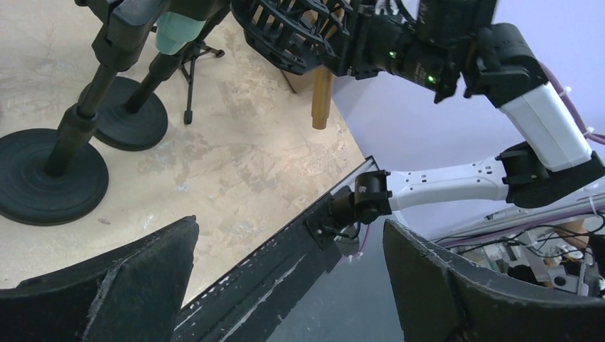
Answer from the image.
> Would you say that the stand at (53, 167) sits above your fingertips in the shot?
Yes
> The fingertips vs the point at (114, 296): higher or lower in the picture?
Higher
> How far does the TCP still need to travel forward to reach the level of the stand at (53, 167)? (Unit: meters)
0.130
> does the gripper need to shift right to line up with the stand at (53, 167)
No
